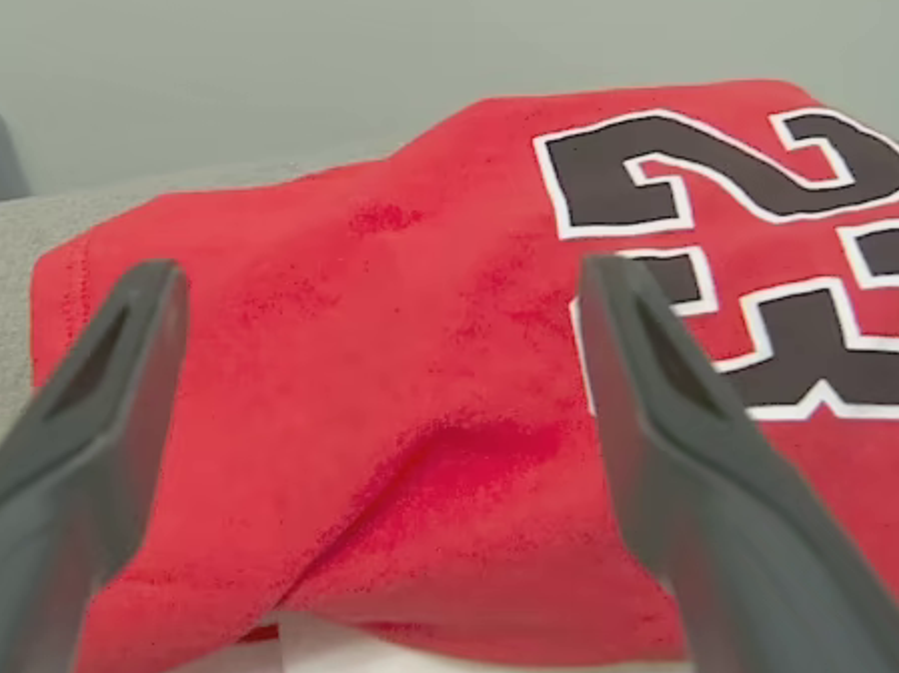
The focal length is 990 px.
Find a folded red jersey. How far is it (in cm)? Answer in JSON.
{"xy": [429, 453], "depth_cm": 18.6}
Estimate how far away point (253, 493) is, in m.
0.19
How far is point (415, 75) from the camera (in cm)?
68.0
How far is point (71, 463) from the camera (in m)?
0.07
